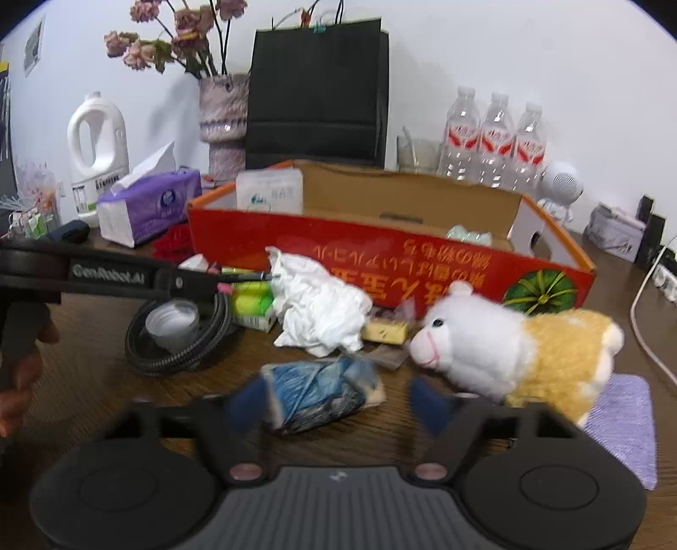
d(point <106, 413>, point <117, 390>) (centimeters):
2.0
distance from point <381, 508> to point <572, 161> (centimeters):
67.0
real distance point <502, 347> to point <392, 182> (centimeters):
31.4
